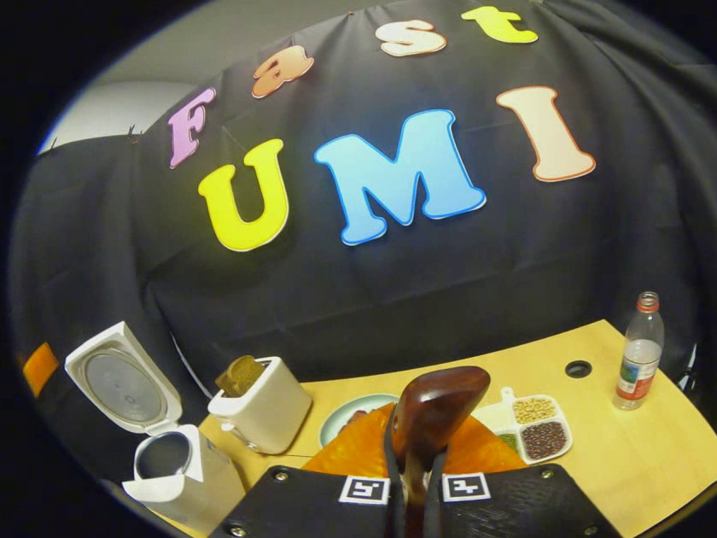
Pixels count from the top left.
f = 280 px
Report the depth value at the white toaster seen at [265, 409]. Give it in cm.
45.4 centimetres

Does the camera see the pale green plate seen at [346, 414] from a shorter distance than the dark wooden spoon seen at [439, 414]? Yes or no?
No

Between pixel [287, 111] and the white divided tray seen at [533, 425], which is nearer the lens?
The white divided tray seen at [533, 425]

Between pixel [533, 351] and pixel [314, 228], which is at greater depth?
Pixel [314, 228]

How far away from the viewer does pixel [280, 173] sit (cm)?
67.4 centimetres

